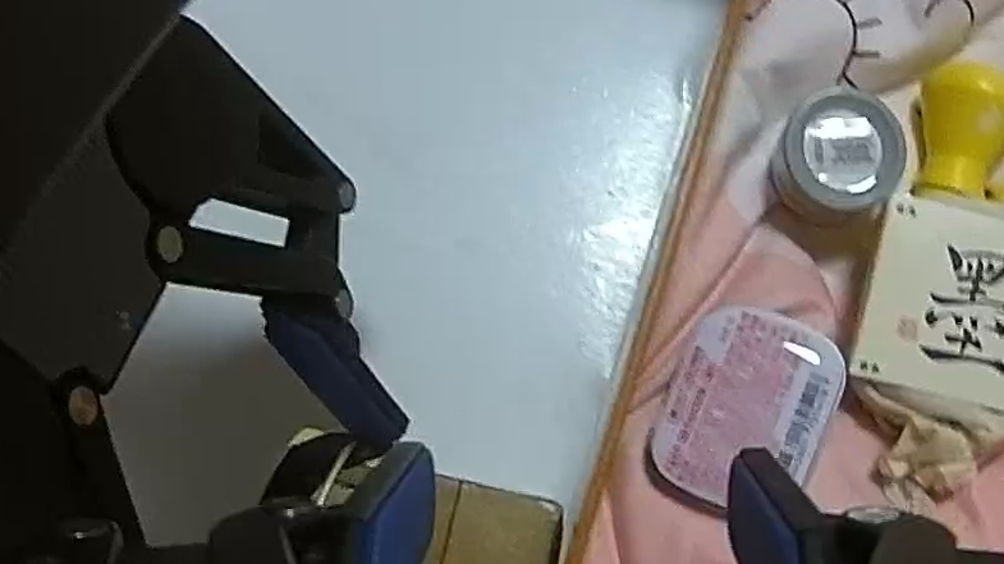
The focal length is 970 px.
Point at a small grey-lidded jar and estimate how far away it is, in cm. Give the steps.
Position in the image: (838, 161)
Endpoints: (783, 132), (900, 185)
Apparent size = sqrt((900 - 783)^2 + (185 - 132)^2) = 128 px
True size ≈ 4.1 cm
Depth = focal length * true size / apparent size = 970 * 4.1 / 128 = 31.1 cm
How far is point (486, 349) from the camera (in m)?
0.298
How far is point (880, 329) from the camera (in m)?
0.275
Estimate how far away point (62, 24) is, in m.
0.091
